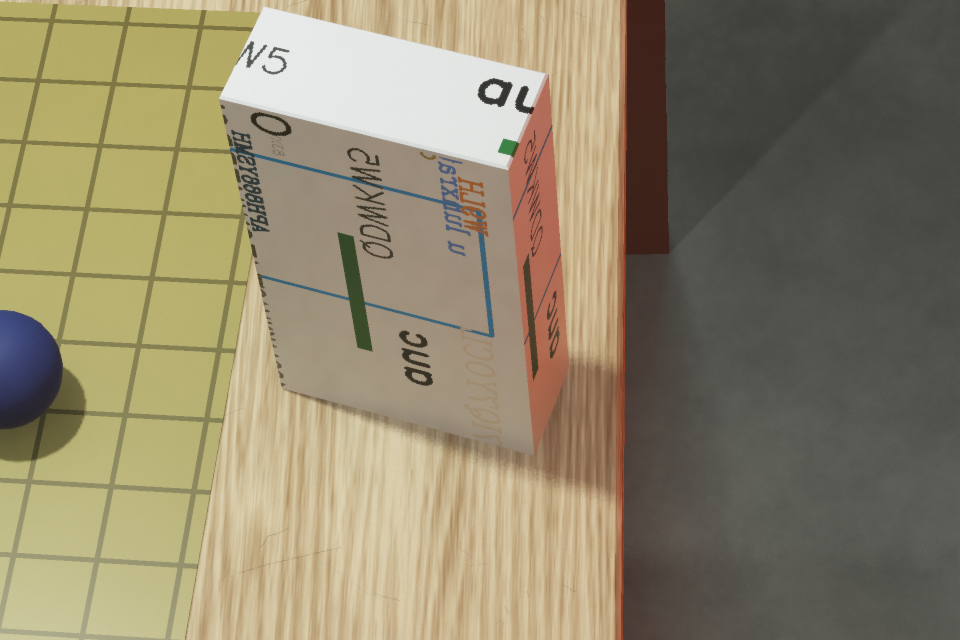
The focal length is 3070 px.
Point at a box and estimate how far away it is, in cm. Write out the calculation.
Pixel: (402, 226)
Edge pixels: (240, 193), (561, 269)
Span in pixels = sqrt((561 - 240)**2 + (269 - 193)**2) = 330 px
True span ~ 10.7 cm
Depth = focal length * true span / span in pixels = 3070 * 10.7 / 330 = 99.5 cm
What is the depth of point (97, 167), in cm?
109.5
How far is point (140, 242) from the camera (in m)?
1.076
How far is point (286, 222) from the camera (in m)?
0.950
